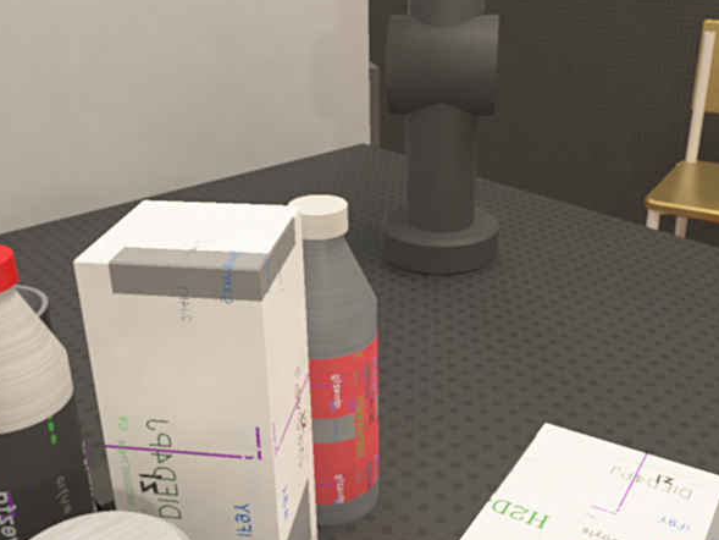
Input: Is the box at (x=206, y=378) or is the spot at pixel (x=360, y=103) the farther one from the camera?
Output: The spot at pixel (x=360, y=103)
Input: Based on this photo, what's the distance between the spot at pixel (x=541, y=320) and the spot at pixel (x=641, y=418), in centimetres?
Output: 14.9 centimeters
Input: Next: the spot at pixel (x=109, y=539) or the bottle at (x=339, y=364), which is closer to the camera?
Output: The spot at pixel (x=109, y=539)
